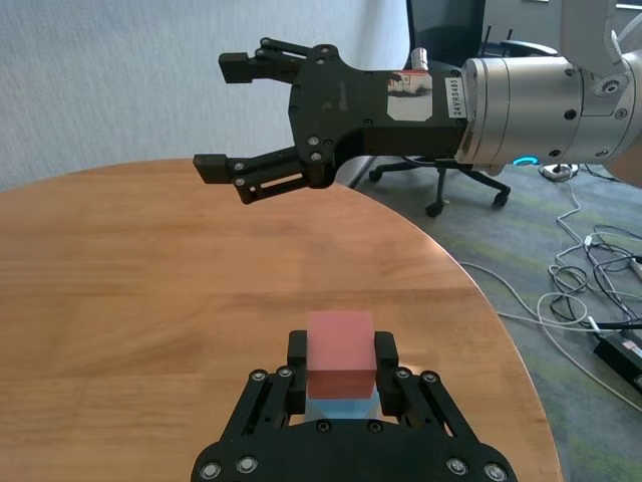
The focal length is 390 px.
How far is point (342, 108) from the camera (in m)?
0.21
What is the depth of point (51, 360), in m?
0.28
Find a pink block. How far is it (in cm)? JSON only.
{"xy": [342, 364], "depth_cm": 16.1}
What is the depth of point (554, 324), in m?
1.26
